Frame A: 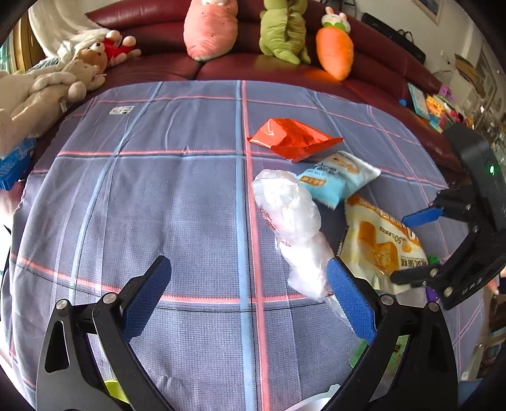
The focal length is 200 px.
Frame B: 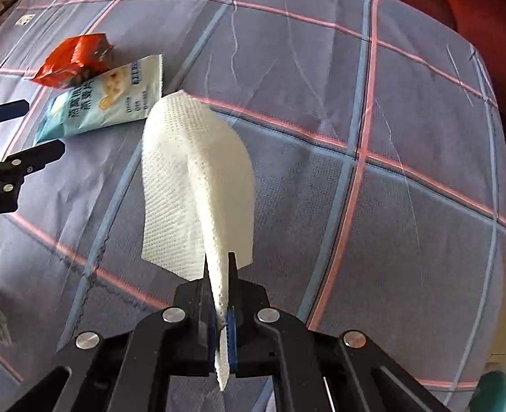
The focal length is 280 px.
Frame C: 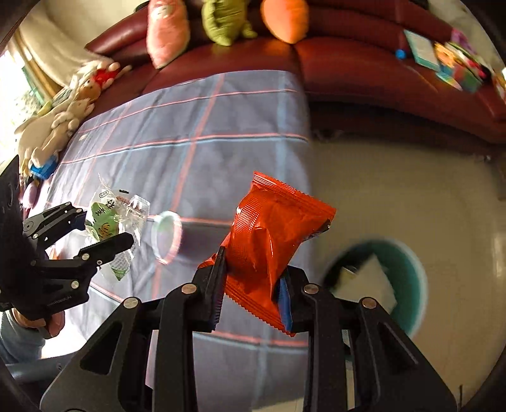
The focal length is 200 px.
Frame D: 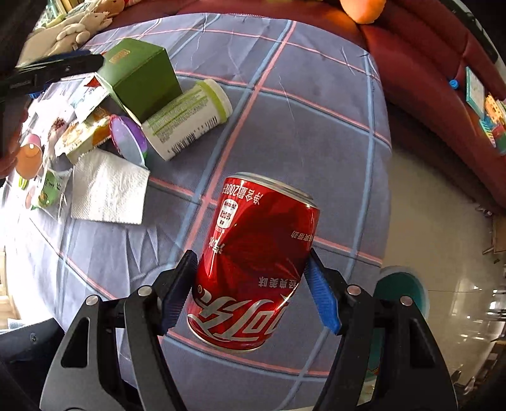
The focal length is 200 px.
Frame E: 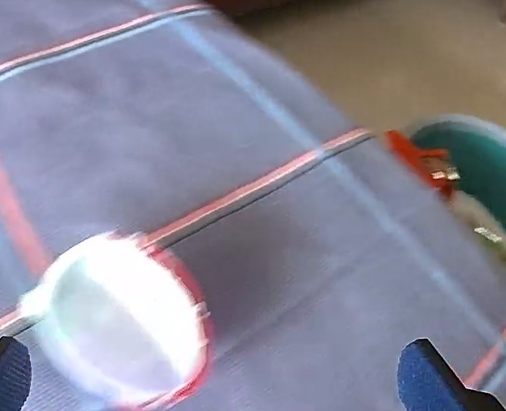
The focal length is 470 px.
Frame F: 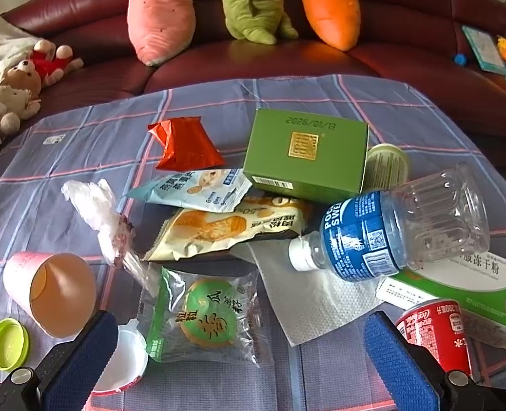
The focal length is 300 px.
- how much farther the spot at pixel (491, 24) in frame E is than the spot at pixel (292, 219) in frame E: 144.6 cm.
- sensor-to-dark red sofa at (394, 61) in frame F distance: 91.2 cm.
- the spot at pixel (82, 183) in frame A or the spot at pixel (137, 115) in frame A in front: The spot at pixel (82, 183) in frame A.
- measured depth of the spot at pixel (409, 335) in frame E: 20.6 cm.
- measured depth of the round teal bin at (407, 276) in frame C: 25.8 cm.
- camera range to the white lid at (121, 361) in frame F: 19.6 cm.
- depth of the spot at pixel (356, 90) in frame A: 74.3 cm.
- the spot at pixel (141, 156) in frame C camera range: 36.0 cm.
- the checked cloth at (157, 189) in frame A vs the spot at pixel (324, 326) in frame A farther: The checked cloth at (157, 189) in frame A.
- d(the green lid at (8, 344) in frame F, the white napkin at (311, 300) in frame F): 30.2 cm.
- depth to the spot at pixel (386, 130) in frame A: 35.7 cm.
